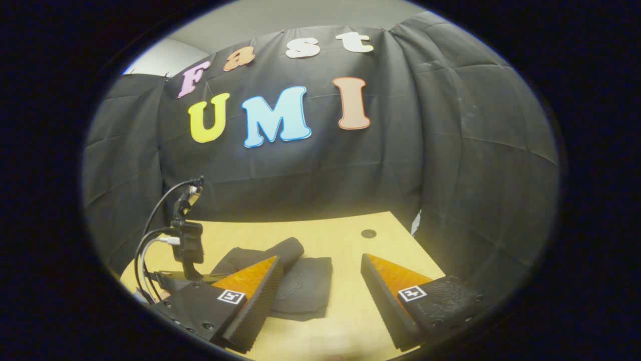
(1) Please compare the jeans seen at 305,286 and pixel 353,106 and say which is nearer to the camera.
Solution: the jeans seen at 305,286
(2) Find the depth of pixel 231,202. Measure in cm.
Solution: 74.0 centimetres
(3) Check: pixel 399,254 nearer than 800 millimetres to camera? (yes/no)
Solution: yes
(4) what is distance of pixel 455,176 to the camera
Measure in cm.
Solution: 50.8 centimetres
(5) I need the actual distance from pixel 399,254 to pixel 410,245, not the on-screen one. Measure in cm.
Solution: 5.9 centimetres
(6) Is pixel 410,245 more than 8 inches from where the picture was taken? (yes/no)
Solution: yes
